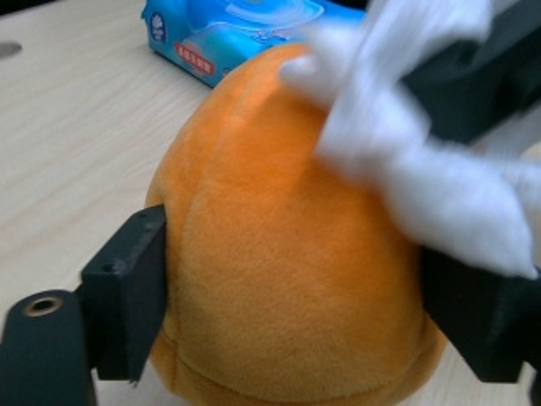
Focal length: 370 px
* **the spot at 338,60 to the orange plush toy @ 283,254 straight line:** 3.9 cm
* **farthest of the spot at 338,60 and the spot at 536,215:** the spot at 536,215
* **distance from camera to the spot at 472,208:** 7.0 cm
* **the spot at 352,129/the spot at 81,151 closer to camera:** the spot at 352,129
